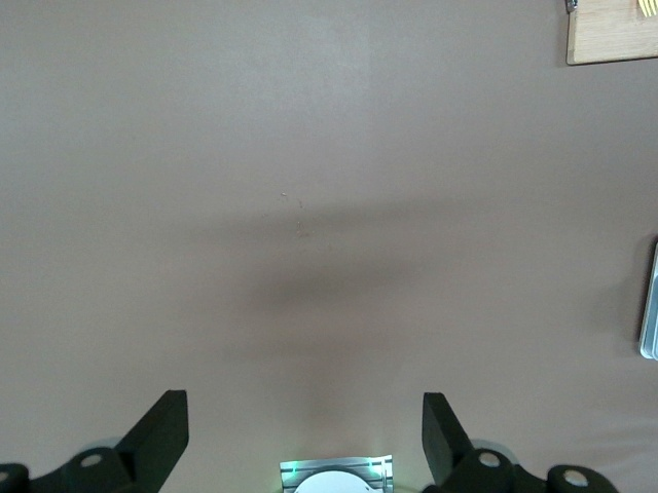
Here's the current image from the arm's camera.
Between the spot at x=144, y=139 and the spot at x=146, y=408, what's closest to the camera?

the spot at x=144, y=139

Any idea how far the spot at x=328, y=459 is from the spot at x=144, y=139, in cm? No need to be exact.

roughly 58 centimeters

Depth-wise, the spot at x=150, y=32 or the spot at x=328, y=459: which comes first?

the spot at x=150, y=32

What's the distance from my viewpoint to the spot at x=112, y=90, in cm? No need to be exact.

roughly 50 centimeters

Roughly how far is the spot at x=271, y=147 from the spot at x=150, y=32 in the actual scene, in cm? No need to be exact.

roughly 20 centimeters

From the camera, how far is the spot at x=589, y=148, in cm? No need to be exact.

roughly 54 centimeters

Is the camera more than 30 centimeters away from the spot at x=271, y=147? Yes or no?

yes

